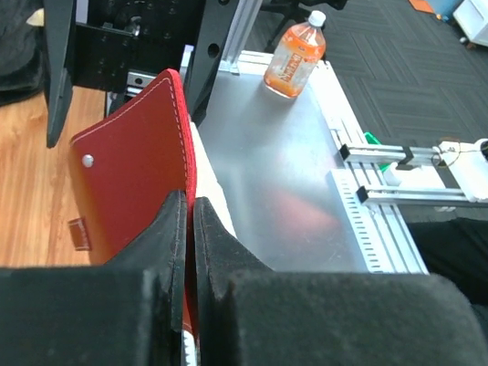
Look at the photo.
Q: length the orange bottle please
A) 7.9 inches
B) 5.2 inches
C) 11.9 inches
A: A) 7.9 inches
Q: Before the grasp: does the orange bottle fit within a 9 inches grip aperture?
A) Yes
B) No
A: A) Yes
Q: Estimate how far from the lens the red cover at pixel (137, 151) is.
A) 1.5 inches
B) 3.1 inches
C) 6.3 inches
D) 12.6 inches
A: C) 6.3 inches
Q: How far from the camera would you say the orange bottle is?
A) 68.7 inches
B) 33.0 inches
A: B) 33.0 inches
